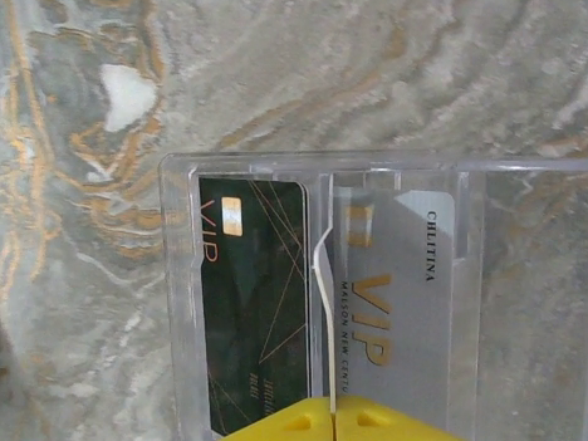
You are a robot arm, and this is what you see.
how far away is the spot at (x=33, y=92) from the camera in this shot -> Somewhere near 164 mm.
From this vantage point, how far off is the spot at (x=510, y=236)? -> Somewhere near 176 mm.
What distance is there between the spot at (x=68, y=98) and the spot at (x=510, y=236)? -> Roughly 160 mm in a straight line.
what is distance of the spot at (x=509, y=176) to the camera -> Somewhere near 173 mm.
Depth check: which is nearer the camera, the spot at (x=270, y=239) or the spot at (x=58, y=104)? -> the spot at (x=270, y=239)
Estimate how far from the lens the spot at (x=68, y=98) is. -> Its depth is about 164 mm.
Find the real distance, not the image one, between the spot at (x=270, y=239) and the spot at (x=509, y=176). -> It's about 97 mm.
